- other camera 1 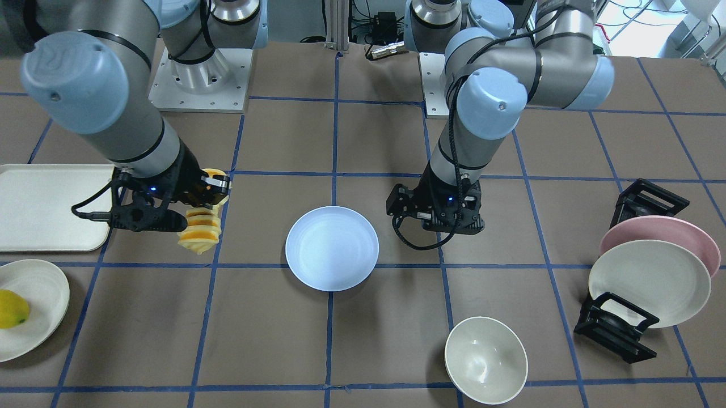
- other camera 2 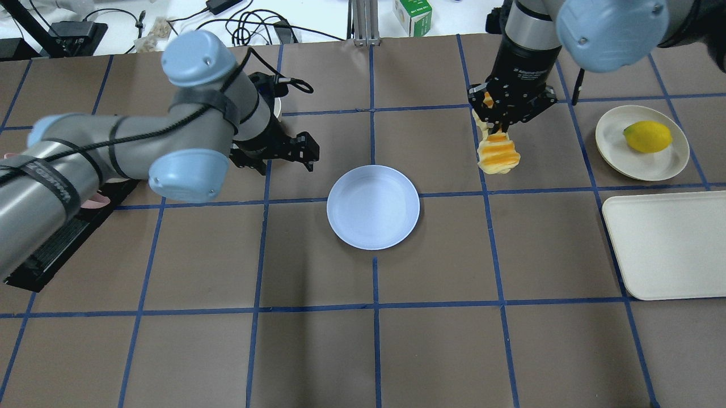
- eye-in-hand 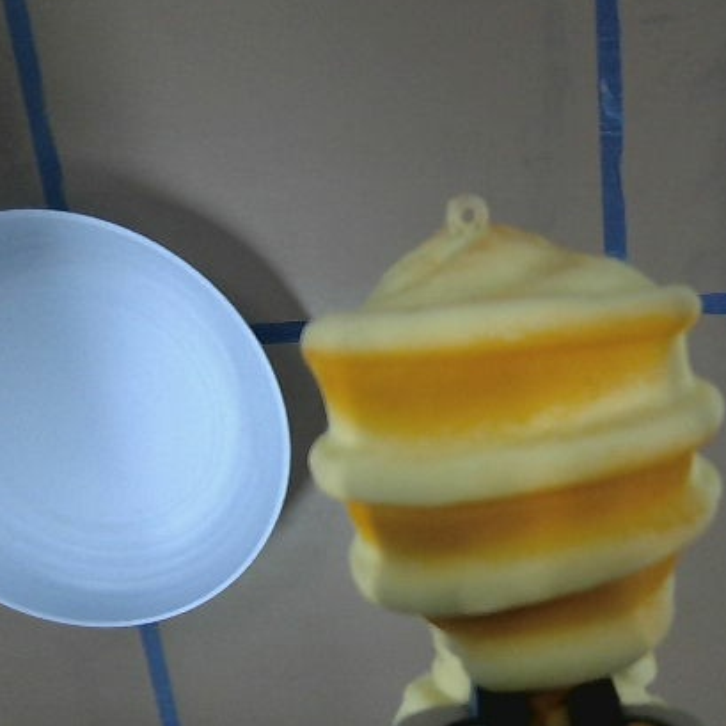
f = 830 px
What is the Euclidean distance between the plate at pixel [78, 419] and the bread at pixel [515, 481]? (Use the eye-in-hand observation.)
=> It comes to 13.9 inches.
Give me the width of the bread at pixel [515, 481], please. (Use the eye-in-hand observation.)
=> About 2.1 inches.
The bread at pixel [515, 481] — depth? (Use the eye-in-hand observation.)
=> Somewhere near 3.9 inches.
